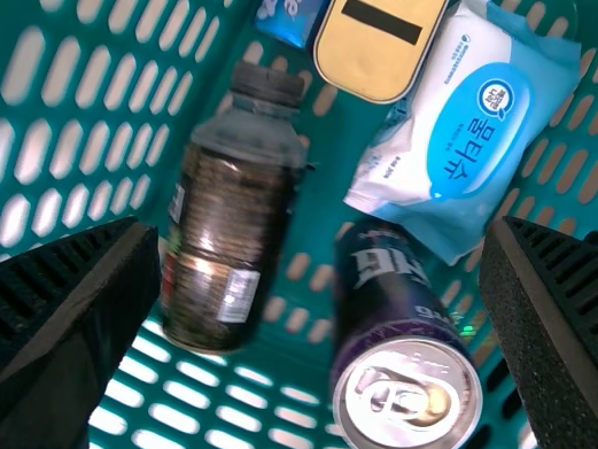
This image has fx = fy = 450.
If you average the pixel positions of the blue-white tissue pack and the dark bottle at (245, 156), is the result to the right or left of the blue-white tissue pack?
Answer: left
For a narrow frame that holds only half the photo, left or right, which half should go in so the blue-white tissue pack is included?
Answer: right
